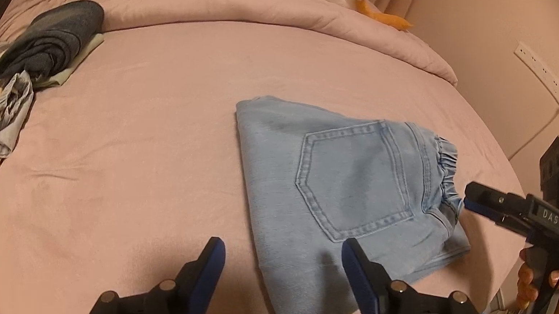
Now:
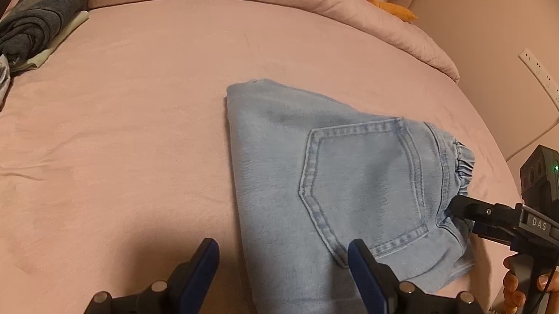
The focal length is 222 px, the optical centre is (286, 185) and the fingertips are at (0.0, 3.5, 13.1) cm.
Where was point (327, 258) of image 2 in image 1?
[319, 233]
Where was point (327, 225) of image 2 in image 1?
[320, 209]
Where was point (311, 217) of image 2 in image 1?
[306, 201]
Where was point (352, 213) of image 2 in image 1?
[341, 200]
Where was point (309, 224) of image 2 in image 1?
[303, 207]
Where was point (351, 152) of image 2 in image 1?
[339, 150]
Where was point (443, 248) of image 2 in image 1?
[428, 230]
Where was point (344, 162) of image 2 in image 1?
[333, 159]
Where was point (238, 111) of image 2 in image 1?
[245, 122]
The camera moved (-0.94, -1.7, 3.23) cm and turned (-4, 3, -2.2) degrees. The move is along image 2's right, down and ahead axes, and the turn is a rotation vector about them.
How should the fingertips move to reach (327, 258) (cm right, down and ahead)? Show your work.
Same point in image 1: (319, 233)
Lens distortion: small
With the camera's turn undone = (319, 233) rotated by (4, -3, 2.2) degrees = (305, 218)
Shift in y = 218 - 258 = -40 px
Pixels from centre = 218 - 185 = 33 px
Depth = (focal length * move down - pixels from centre * move ahead) / shift = (222 * (-1.7) - 33 * 3.23) / (-40) = (-377.4 - 106.59) / (-40) = -483.99 / (-40) = 12.1 cm
Right of the camera: about 2.3 cm
Down from the camera: about 4.2 cm
Offset = (right, down, depth) - fingertips = (2.3, 4.2, 12.1) - (0.0, 3.5, 13.1) = (2.3, 0.7, -1.0) cm
If I closed now, would that point be between the fingertips? maybe
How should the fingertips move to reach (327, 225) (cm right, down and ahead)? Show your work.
Same point in image 1: (320, 209)
Lens distortion: small
With the camera's turn undone = (320, 209) rotated by (4, -3, 2.2) degrees = (307, 194)
Shift in y = 194 - 225 = -31 px
Pixels from centre = 194 - 185 = 9 px
Depth = (focal length * move down - pixels from centre * move ahead) / shift = (222 * (-1.7) - 9 * 3.23) / (-31) = (-377.4 - 29.07) / (-31) = -406.47 / (-31) = 13.1 cm
Right of the camera = (x - centre x) * depth / focal length = (327 - 286) * 13.1 / 222 = 2.4 cm
Down from the camera = (y - centre y) * depth / focal length = (225 - 185) * 13.1 / 222 = 2.4 cm
Offset = (right, down, depth) - fingertips = (2.4, 2.4, 13.1) - (0.0, 3.5, 13.1) = (2.4, -1.1, 0.0) cm
If I closed now, would that point be between the fingertips? maybe
